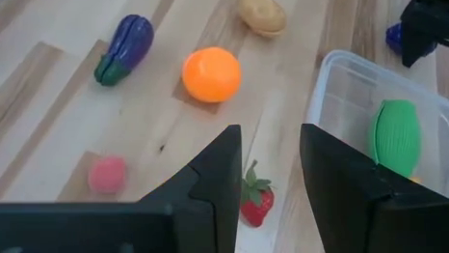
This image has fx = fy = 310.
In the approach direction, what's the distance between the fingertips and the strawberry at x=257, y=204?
About 4.1 inches, forward only.

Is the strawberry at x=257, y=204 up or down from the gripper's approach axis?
Go down.

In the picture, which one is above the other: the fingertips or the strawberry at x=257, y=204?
In the picture, the fingertips are above the strawberry at x=257, y=204.

